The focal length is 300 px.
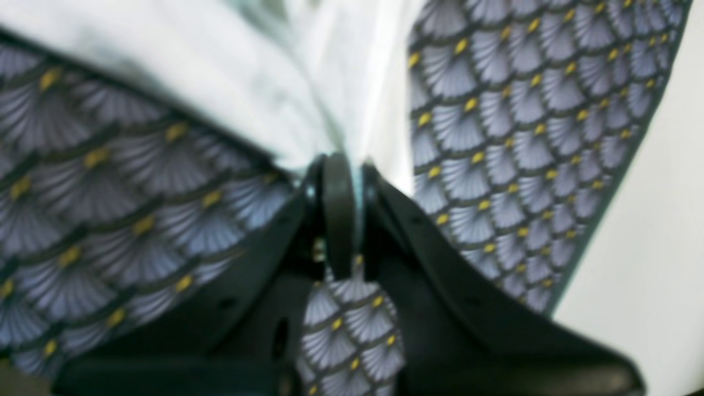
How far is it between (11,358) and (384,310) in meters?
0.160

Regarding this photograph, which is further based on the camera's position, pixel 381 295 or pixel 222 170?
pixel 381 295

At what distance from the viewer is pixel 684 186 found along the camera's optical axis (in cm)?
26.7

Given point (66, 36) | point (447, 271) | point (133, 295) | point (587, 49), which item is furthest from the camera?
point (587, 49)

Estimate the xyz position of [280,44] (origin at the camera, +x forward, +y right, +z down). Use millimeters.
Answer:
(109, -26, -56)

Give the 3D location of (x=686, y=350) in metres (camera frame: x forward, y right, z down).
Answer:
(0.366, 0.416, 0.189)

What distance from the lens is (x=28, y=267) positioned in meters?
0.106

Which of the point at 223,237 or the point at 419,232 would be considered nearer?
the point at 419,232

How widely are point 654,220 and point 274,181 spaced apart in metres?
0.324

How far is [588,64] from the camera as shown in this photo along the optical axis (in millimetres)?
183

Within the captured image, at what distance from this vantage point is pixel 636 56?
0.197m

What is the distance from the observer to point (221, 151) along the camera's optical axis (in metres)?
0.121

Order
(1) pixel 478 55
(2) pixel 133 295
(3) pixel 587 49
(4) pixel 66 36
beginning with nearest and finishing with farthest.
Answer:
(4) pixel 66 36
(2) pixel 133 295
(1) pixel 478 55
(3) pixel 587 49

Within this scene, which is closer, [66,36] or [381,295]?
[66,36]

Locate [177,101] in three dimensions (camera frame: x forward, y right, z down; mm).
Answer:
(108, -63, -35)

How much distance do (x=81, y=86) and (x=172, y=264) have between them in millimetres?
71

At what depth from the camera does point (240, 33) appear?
0.344 ft

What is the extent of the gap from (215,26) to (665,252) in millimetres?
401

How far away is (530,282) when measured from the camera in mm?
211

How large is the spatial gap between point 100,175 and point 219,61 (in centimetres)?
5.9

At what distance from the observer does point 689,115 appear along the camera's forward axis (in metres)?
0.243

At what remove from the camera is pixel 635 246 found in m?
0.256

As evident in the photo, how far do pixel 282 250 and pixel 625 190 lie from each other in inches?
10.91
